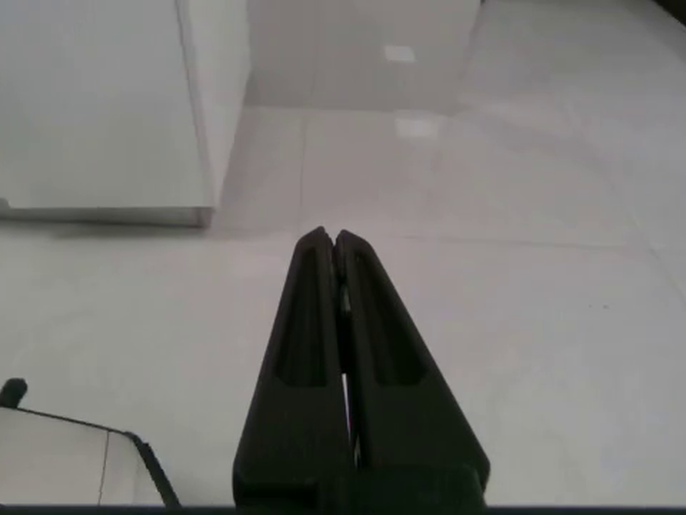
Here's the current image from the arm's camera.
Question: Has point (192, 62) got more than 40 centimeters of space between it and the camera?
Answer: yes

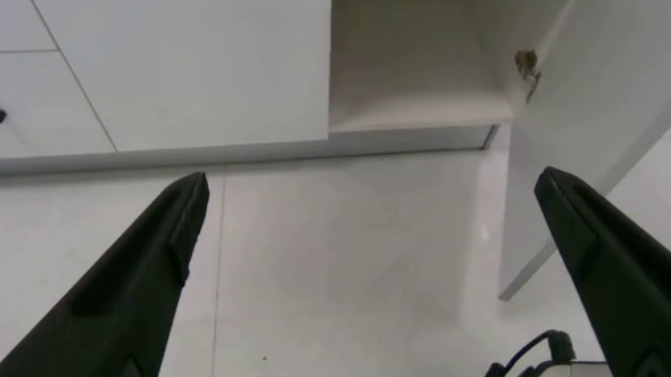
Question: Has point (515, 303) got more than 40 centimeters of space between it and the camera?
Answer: yes

